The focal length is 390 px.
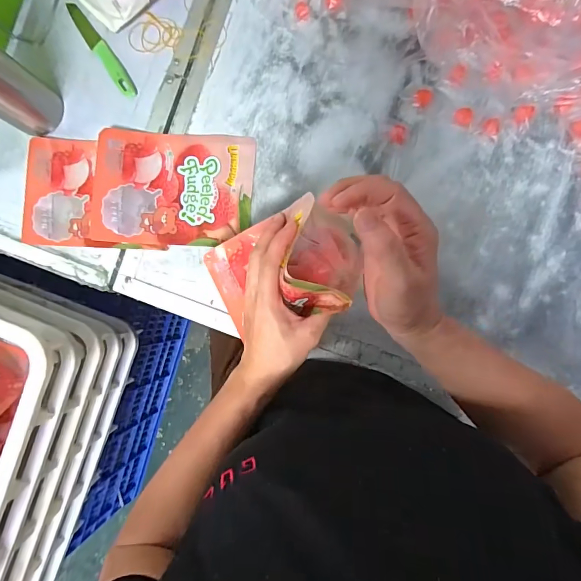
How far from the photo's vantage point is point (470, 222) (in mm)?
494

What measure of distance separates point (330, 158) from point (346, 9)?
20.7 cm

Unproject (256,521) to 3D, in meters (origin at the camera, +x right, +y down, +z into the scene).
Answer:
(-0.022, 0.146, 0.247)

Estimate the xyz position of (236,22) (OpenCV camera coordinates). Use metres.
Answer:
(-0.077, -0.381, 0.538)

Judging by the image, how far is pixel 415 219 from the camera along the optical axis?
0.29m

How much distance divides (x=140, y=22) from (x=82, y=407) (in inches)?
23.46

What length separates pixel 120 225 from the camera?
535mm

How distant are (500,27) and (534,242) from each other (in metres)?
0.26

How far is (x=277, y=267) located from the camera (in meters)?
0.36

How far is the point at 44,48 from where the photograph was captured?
1.885 feet

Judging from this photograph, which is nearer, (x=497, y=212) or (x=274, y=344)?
(x=274, y=344)

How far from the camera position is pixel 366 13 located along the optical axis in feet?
1.70

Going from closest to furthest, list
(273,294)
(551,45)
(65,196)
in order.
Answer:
(273,294)
(551,45)
(65,196)

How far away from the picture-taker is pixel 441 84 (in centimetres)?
49.8

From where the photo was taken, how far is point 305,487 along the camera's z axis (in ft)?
0.85

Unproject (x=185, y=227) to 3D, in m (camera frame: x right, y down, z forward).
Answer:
(-0.148, -0.089, 0.534)

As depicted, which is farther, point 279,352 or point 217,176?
point 217,176

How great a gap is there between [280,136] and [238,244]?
170 mm

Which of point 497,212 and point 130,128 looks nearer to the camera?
point 497,212

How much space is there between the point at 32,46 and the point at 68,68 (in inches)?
2.84

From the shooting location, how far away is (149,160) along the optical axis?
0.54 m

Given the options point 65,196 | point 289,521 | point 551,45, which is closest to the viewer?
point 289,521

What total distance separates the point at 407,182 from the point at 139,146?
0.38m
